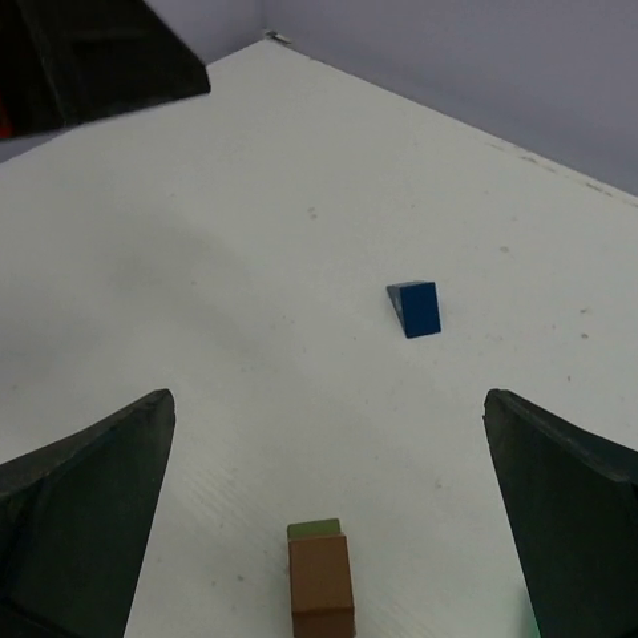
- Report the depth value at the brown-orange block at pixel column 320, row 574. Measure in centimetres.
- approximately 25.6 cm
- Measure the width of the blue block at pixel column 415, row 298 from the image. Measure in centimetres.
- approximately 3.3 cm
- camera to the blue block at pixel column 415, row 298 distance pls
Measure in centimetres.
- approximately 41.1 cm
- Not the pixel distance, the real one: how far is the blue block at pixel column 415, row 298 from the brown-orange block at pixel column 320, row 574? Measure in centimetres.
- approximately 22.3 cm
